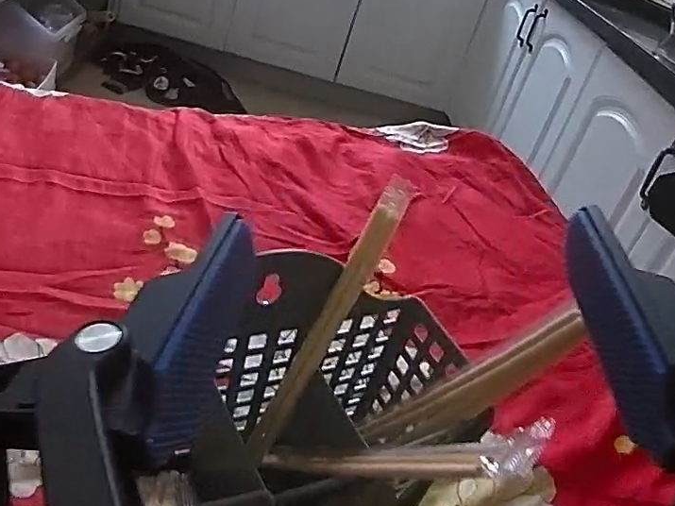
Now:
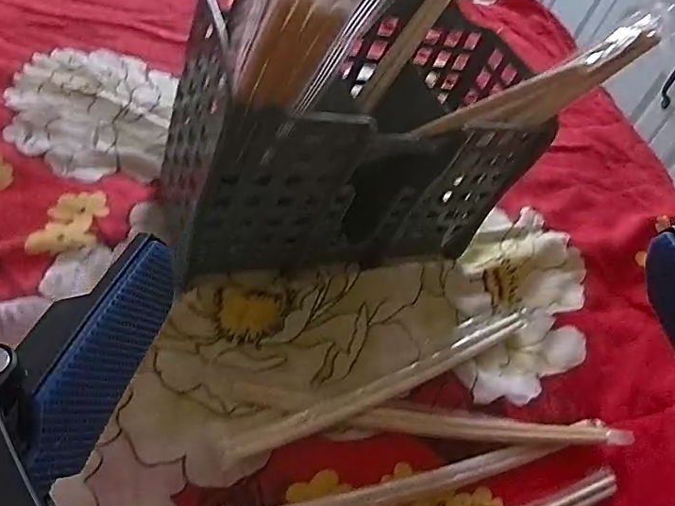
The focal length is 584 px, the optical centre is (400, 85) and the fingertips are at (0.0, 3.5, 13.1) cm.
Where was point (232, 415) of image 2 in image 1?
out of view
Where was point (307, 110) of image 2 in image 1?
[206, 482]
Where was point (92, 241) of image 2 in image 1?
out of view
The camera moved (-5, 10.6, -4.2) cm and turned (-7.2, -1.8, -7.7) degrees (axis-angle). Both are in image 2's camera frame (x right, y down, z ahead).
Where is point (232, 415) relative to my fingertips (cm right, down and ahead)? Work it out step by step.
Same point in image 1: out of view, so can't triangulate
Depth by eye: about 20.3 cm
Right of the camera: about -6.9 cm
Down from the camera: about 13.5 cm
From the fingertips = (right, down, depth) - fingertips = (-6.9, 13.5, 20.3) - (0.0, 3.5, 13.1) = (-6.9, 10.0, 7.2) cm
Between the fingers? no
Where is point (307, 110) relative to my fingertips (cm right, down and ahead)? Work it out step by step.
Same point in image 1: (206, 482)
Lens distortion: too large to triangulate
Depth by eye: about 21.8 cm
Right of the camera = (x - centre x) * depth / focal length = (307 - 400) * 21.8 / 584 = -3.5 cm
Down from the camera = (y - centre y) * depth / focal length = (110 - 85) * 21.8 / 584 = 0.9 cm
From the fingertips = (right, down, depth) - fingertips = (-3.5, 0.9, 21.8) - (0.0, 3.5, 13.1) = (-3.5, -2.6, 8.7) cm
Between the fingers? no
